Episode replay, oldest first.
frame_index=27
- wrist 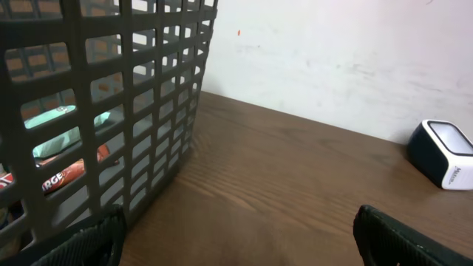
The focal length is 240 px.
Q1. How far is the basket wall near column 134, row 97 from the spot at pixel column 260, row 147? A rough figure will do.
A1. That's roughly 32 cm.

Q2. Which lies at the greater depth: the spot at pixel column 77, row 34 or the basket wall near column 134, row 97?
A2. The basket wall near column 134, row 97 is further.

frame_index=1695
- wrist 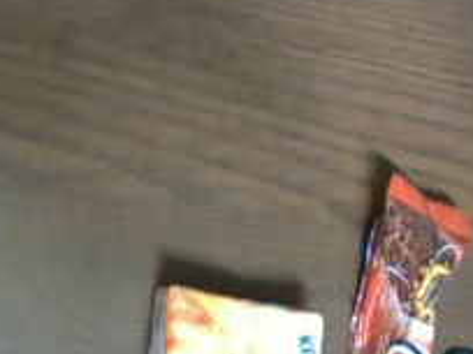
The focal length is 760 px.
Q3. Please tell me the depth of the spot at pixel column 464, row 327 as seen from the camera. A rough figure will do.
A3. Somewhere near 41 cm.

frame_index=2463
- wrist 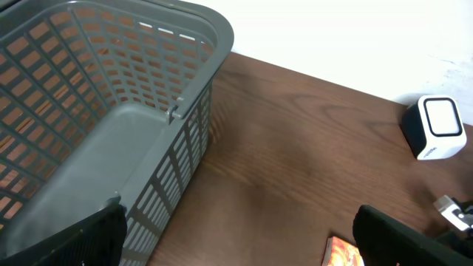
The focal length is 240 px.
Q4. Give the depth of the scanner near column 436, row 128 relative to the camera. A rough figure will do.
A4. I'd say 49 cm.

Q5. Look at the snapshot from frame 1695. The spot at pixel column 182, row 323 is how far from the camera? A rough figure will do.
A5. Depth: 34 cm.

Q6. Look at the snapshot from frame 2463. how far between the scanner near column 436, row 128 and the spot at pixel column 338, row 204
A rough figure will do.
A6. Looks like 26 cm.

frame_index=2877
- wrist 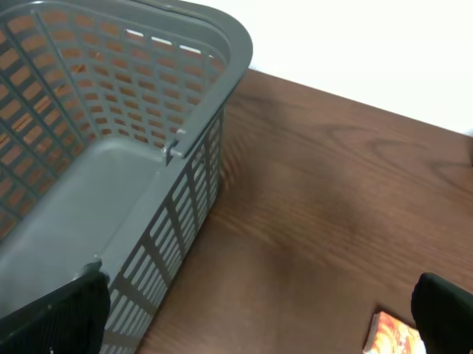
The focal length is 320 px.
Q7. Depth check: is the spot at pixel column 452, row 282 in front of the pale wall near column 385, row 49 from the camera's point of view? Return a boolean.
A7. True

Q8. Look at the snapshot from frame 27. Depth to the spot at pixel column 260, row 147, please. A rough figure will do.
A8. Depth: 46 cm.

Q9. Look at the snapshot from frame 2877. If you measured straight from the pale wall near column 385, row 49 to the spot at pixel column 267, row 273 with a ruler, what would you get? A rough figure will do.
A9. About 42 cm apart.

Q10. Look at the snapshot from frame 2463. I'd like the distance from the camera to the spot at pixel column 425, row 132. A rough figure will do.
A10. Looks like 48 cm.

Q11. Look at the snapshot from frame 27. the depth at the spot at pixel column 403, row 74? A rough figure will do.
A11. Its depth is about 50 cm.

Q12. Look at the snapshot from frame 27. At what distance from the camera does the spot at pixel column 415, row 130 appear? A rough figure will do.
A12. Estimated at 49 cm.

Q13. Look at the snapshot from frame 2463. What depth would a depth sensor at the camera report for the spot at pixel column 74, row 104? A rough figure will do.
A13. Around 42 cm.

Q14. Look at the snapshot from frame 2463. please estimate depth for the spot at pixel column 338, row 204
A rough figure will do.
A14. Approximately 47 cm.

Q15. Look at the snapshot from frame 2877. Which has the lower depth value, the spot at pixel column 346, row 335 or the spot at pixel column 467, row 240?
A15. The closer one is the spot at pixel column 346, row 335.

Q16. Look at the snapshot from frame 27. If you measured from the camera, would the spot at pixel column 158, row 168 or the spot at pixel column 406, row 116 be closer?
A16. Pretty sure it's the spot at pixel column 158, row 168.

